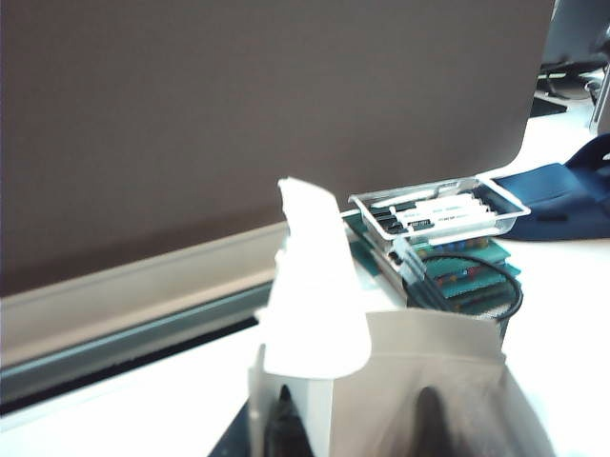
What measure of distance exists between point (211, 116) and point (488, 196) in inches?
12.91

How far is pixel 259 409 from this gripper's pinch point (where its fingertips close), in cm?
0.8

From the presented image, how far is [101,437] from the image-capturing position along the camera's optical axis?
0.347m

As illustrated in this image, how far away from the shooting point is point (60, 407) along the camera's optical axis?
37.3cm

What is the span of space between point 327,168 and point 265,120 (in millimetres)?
109

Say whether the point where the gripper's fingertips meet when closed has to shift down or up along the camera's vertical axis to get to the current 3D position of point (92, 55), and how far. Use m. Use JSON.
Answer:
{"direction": "up", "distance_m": 0.190}

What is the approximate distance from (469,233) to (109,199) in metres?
0.384

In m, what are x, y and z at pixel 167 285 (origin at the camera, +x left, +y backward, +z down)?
(0.161, -0.479, 0.061)

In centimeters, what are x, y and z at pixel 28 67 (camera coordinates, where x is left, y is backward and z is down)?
(23.9, -36.2, -13.6)

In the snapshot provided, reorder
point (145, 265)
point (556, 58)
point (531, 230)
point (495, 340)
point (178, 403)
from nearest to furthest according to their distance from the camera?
1. point (495, 340)
2. point (178, 403)
3. point (145, 265)
4. point (531, 230)
5. point (556, 58)

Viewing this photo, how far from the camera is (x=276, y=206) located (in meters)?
0.544

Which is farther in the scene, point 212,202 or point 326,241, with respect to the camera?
point 212,202

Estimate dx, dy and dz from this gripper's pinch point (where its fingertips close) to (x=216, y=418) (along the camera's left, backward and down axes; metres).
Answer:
(0.070, -0.263, 0.118)

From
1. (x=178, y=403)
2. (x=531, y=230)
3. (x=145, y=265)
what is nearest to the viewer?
(x=178, y=403)

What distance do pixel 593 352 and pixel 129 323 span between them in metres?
0.460

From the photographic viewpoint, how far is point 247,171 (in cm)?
50.2

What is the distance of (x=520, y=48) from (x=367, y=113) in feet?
0.834

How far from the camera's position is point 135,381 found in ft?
1.294

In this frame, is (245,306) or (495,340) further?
(245,306)

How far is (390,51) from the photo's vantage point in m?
0.512

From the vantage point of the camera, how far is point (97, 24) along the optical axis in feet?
1.217

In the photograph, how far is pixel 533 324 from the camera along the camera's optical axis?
0.438m

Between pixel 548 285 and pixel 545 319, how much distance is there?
0.062 meters

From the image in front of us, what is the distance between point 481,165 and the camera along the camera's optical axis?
26.98 inches

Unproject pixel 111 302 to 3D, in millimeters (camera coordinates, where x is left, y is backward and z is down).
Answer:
(212, -458, 77)

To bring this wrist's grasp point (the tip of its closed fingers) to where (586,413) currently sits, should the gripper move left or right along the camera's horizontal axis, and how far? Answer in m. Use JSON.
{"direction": "right", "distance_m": 0.230}

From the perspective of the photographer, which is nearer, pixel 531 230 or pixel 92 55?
pixel 92 55
